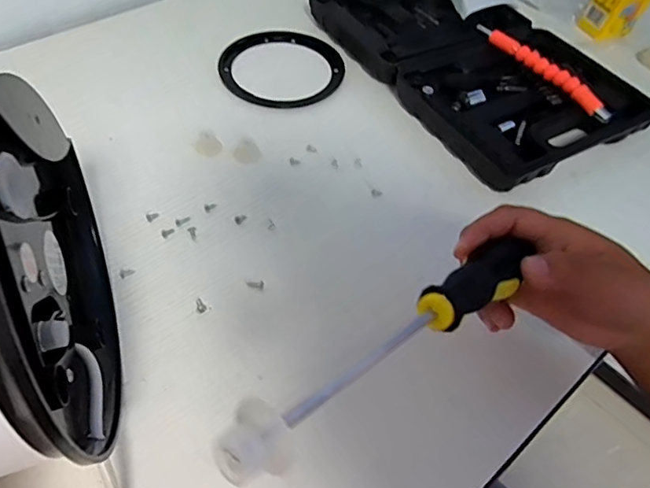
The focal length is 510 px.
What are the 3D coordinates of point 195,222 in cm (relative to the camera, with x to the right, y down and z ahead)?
(-10.6, -1.8, 41.0)

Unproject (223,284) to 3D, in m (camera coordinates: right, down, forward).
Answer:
(-0.075, 0.030, 0.377)

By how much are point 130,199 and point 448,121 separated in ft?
0.957

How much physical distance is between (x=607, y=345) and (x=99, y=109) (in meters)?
0.461

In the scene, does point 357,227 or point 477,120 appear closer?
point 357,227

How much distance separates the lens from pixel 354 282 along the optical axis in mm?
386

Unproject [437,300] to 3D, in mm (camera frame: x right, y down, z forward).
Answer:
(51, 26, 241)

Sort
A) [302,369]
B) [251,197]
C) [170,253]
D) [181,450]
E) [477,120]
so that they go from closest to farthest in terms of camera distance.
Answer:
1. [181,450]
2. [302,369]
3. [170,253]
4. [251,197]
5. [477,120]

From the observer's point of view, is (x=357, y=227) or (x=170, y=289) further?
(x=357, y=227)

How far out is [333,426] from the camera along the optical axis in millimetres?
320

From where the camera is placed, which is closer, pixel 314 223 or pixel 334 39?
pixel 314 223

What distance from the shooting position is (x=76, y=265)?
32.0 cm

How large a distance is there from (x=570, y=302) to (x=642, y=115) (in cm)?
31.6

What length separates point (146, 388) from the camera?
32.7 centimetres

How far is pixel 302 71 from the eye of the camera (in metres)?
0.548

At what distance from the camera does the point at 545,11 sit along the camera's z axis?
710 millimetres

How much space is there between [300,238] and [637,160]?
0.579 meters

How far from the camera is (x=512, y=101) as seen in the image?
53.7 centimetres

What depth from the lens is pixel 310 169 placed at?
46.0 centimetres

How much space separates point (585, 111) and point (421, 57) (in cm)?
16.7

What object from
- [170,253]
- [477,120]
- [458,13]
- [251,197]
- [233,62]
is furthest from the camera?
[458,13]

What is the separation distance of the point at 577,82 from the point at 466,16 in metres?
0.182

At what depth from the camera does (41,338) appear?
0.236 metres
